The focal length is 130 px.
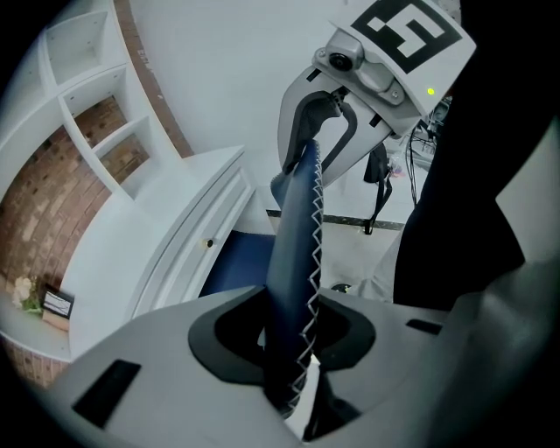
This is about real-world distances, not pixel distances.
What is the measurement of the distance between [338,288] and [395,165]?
2.713 ft

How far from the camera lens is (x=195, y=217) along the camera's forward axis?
10.59 inches

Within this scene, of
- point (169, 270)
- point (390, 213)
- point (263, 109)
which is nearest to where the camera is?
point (169, 270)

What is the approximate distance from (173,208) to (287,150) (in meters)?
0.28

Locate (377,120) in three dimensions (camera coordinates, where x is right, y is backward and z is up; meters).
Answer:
(0.086, -0.081, 0.089)

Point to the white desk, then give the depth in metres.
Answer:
(189, 220), 0.254 metres

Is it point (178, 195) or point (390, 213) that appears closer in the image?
point (178, 195)

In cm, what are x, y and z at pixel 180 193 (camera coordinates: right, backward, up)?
(-24.9, -28.8, 7.4)

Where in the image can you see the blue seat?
(233, 263)

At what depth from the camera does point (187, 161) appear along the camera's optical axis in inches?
17.85

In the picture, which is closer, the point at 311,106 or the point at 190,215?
the point at 311,106

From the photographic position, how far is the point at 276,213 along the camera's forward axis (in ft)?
3.66

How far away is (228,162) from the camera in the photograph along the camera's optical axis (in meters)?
0.34

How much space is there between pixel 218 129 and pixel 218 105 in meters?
0.15

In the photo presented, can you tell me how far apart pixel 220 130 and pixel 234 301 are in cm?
89.6

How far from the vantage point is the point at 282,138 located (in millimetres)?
132

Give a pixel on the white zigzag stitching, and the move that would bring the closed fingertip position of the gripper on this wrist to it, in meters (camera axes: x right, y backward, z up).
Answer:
[318, 213], offset (0.023, 0.010, 0.060)

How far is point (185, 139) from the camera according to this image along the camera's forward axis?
74.1cm

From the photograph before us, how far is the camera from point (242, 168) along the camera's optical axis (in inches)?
16.14

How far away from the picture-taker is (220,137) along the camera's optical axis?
0.70m
